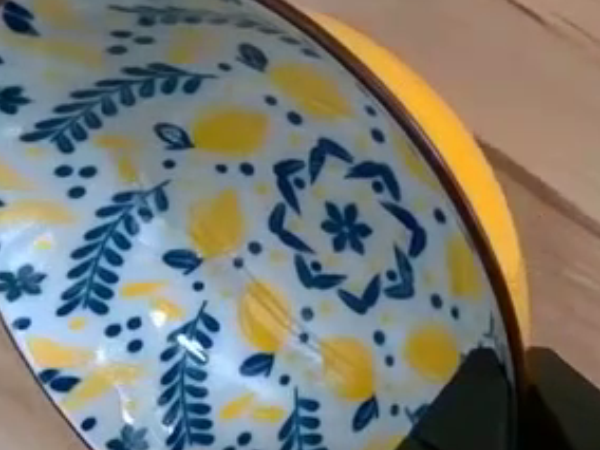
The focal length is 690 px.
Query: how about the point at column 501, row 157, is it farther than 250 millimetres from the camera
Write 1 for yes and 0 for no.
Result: 0
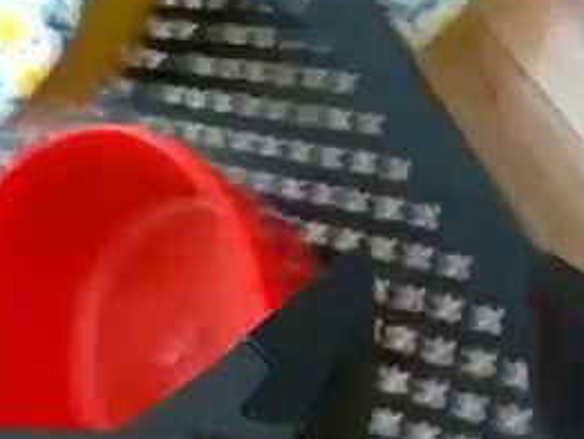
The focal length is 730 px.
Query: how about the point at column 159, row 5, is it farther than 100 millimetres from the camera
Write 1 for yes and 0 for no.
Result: 1
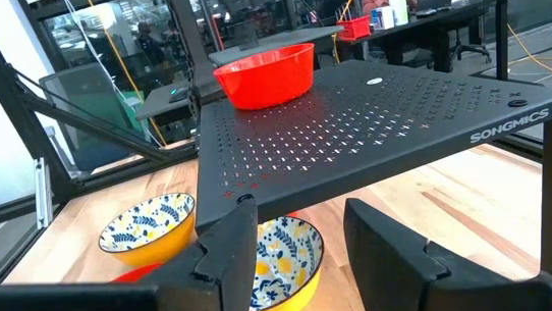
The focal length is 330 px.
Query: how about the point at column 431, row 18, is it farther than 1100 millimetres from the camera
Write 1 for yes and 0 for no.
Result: 1
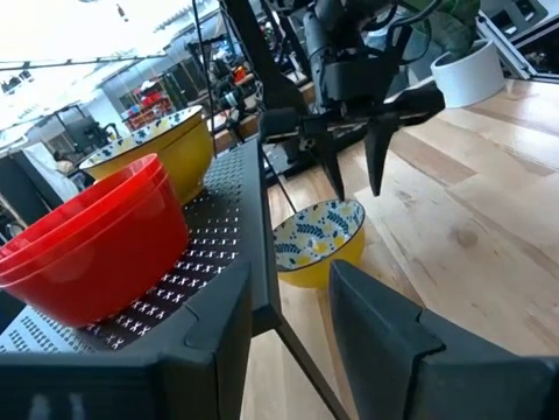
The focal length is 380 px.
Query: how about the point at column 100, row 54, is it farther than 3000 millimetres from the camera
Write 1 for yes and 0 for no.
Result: 1
